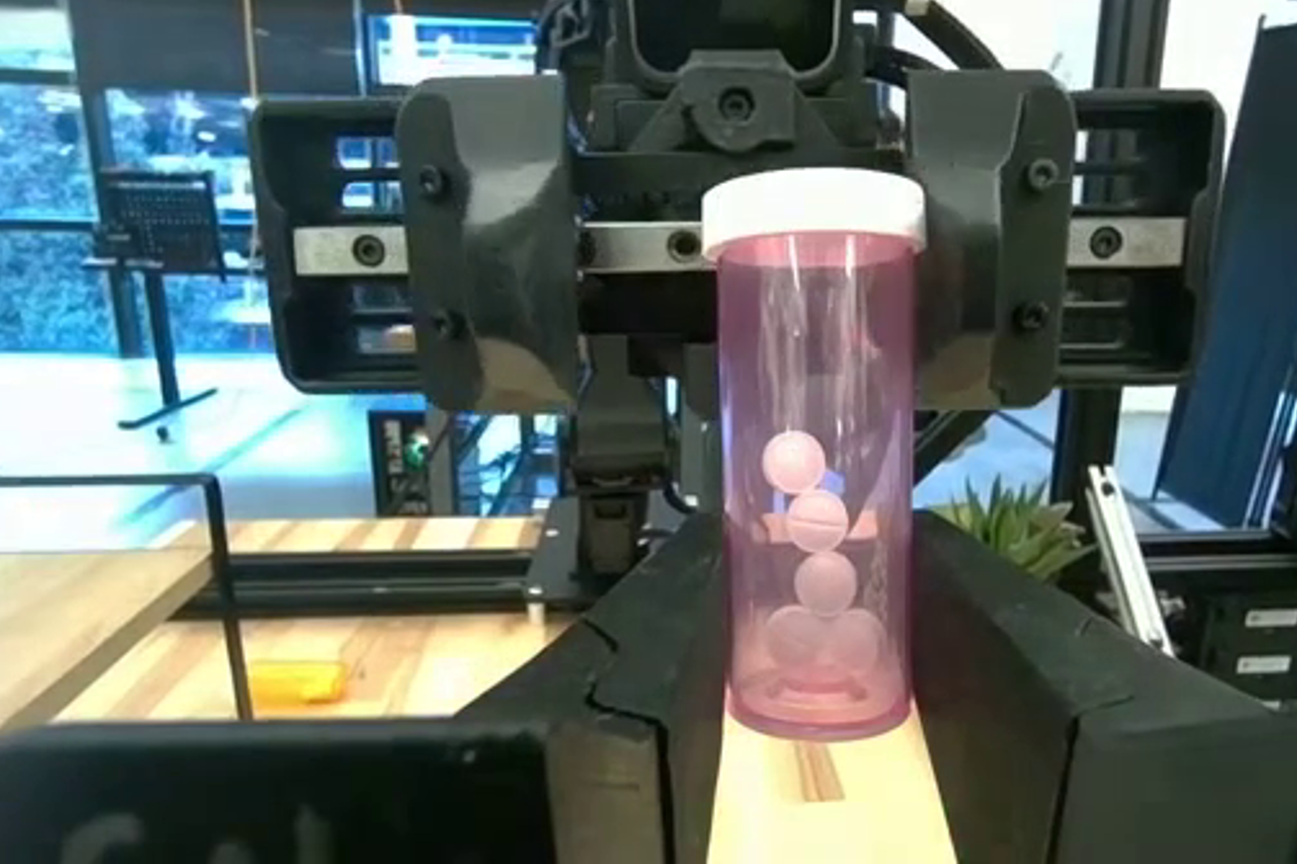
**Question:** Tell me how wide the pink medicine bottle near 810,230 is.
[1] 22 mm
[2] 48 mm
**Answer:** [1] 22 mm

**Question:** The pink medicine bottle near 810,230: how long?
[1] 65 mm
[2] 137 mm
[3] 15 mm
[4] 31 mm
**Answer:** [1] 65 mm

